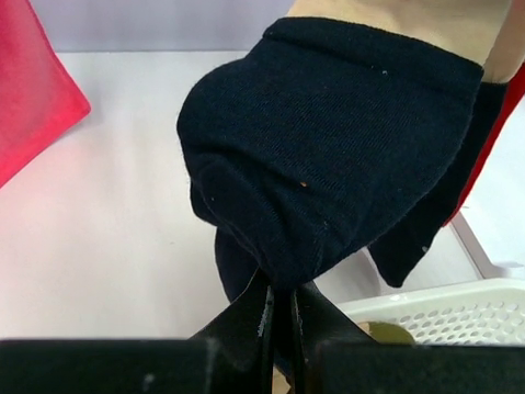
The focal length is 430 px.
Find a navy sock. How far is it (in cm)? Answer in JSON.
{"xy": [315, 137], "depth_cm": 11.9}
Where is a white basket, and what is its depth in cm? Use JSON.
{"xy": [490, 311], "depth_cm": 32.6}
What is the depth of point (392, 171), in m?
0.12
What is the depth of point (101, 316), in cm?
33.5
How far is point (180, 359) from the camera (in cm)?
3.4
